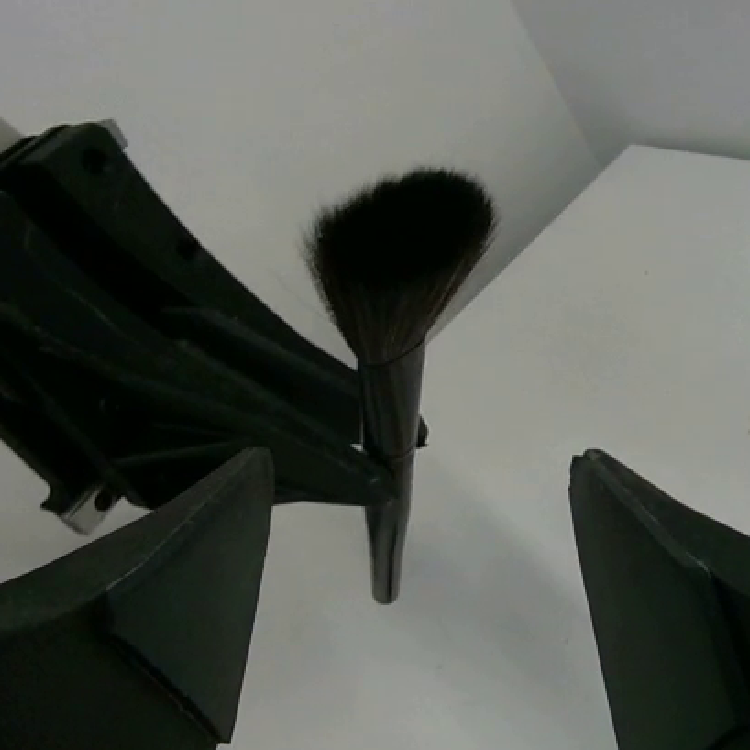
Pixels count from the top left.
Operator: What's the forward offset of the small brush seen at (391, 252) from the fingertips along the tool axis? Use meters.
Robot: About 0.014m.
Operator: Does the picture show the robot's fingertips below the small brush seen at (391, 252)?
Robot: Yes.
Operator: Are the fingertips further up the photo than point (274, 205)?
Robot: No.
